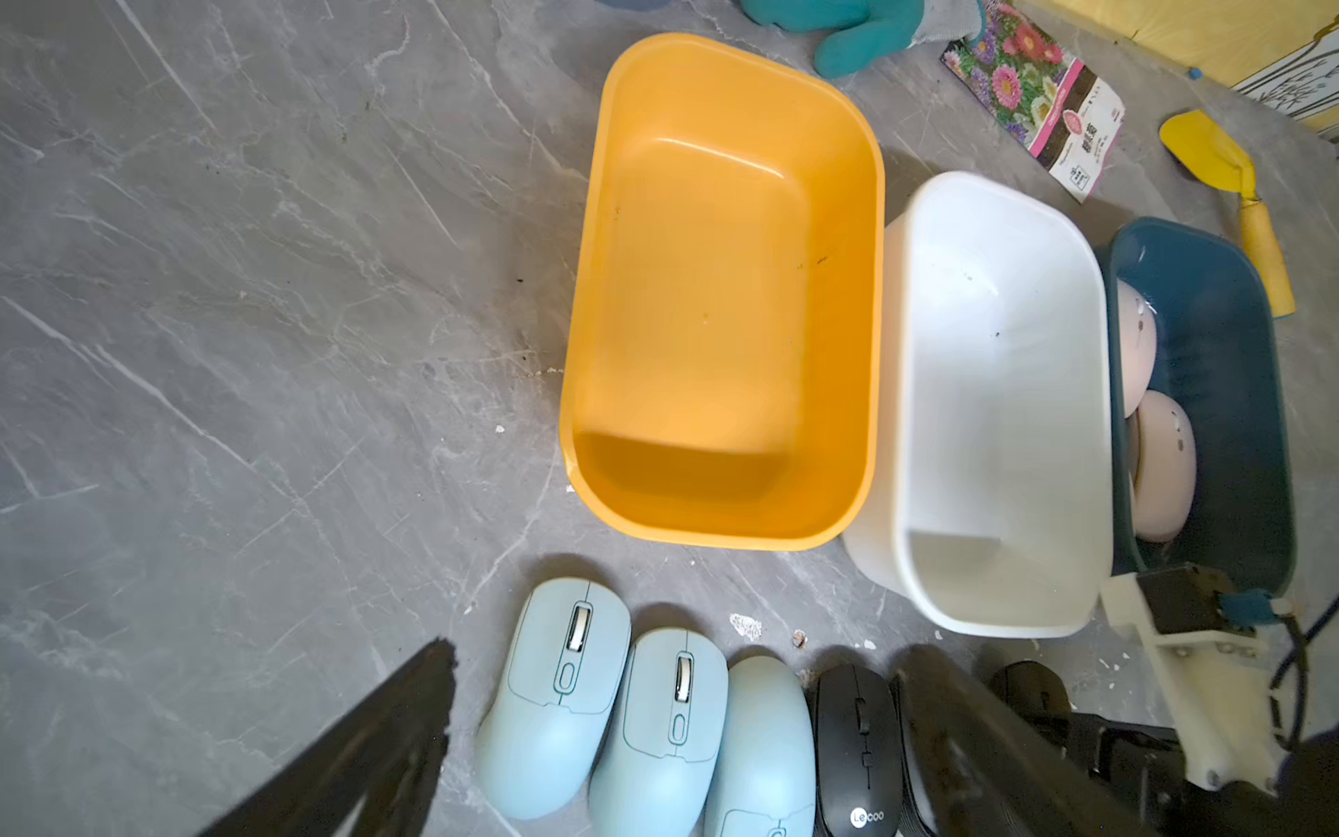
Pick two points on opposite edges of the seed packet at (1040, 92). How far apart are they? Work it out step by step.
Actual size: about 15.2 cm
Edge pixels: (981, 34), (1106, 156)
Apparent size = sqrt((1106 - 981)^2 + (156 - 34)^2) = 175 px
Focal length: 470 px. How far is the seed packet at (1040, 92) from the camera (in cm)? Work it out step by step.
Distance from the camera = focal length * actual size / apparent size = 470 * 15.2 / 175 = 40.8 cm
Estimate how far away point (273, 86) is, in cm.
25.1
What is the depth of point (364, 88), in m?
0.263
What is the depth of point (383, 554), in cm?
23.9
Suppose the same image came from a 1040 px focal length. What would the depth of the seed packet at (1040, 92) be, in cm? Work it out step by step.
Distance from the camera = focal length * actual size / apparent size = 1040 * 15.2 / 175 = 90.3 cm
